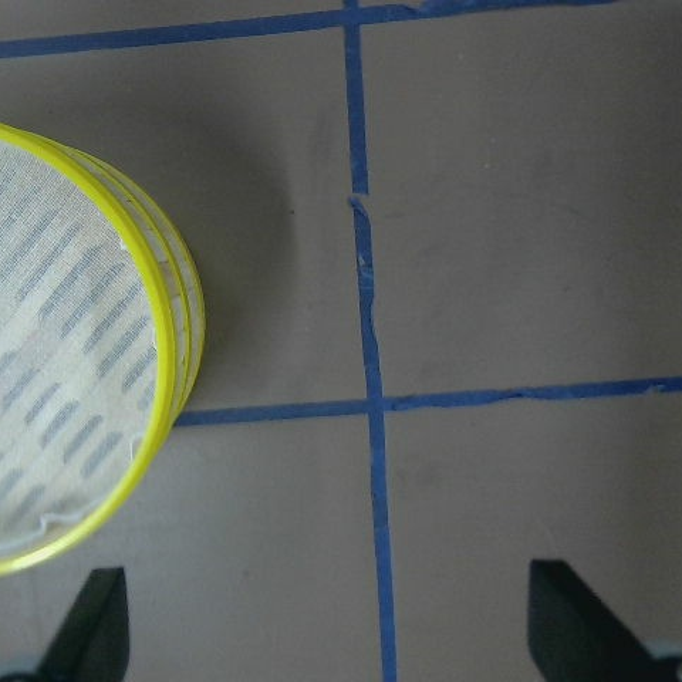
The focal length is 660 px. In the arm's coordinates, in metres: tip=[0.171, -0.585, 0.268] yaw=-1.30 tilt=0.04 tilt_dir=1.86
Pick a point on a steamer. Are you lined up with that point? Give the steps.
Steamer: pixel (162, 307)
Going straight down, the gripper lands at: (310, 392)
Offset right in the image: about -0.067 m
Offset up in the image: about 0.062 m
Image right, in the arm's axes = (cos(yaw), sin(yaw)) = (cos(-1.30), sin(-1.30)) = (0.267, -0.964)
Image up, in the arm's axes = (-sin(yaw), cos(yaw)) = (0.964, 0.267)
Move = offset right * image right + offset up * image up = -0.067 * (0.267, -0.964) + 0.062 * (0.964, 0.267) = (0.042, 0.081) m
Goal = tip + move = (0.171, -0.585) + (0.042, 0.081) = (0.213, -0.504) m
Length of the move = sqrt(0.042^2 + 0.081^2) = 0.091 m
Lined up (within 0.02 m)? 0.091 >= 0.02, so no
